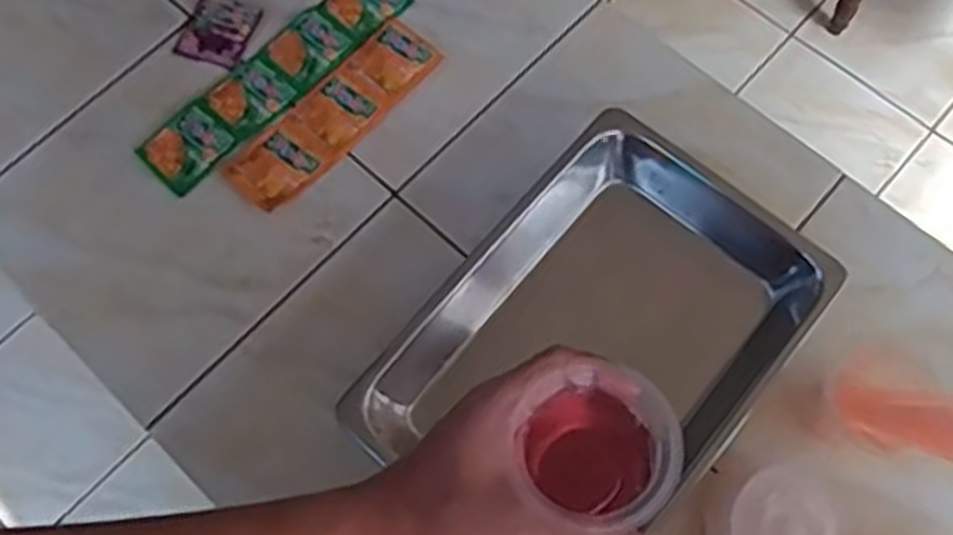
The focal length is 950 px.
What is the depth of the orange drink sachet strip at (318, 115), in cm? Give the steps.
Endpoints: (243, 197), (425, 39)
Real span ≈ 23.0 cm
Span in pixels = √((425 - 243)² + (197 - 39)²) = 241 px
Depth = focal length × real span / span in pixels = 950 × 23.0 / 241 = 90.7 cm
